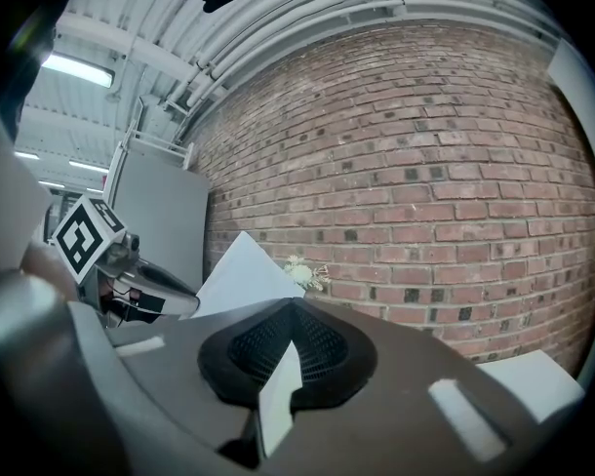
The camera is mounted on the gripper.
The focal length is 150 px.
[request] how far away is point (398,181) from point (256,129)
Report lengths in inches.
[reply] about 30.8 in
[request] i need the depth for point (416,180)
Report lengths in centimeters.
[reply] about 34.7 cm
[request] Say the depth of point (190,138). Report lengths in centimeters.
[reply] about 138.1 cm
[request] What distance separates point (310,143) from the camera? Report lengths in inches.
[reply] about 20.7 in
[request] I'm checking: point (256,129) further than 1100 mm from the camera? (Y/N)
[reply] N
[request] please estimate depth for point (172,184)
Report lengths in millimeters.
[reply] about 597 mm
